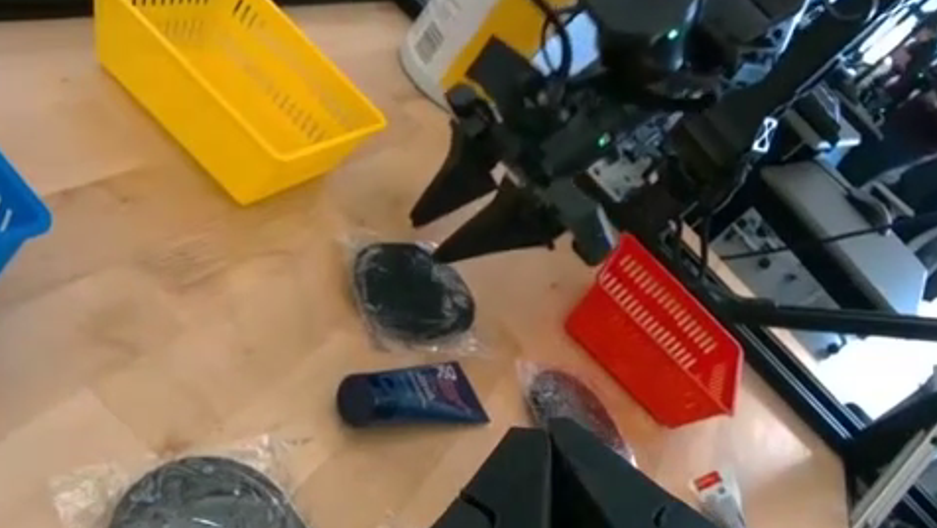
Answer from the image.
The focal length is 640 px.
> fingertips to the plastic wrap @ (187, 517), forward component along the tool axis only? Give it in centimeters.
11.9
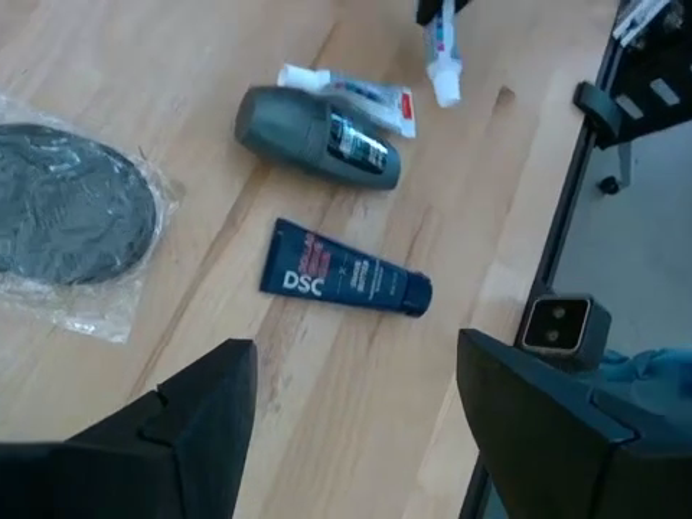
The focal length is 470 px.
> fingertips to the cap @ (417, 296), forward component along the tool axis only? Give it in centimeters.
16.8
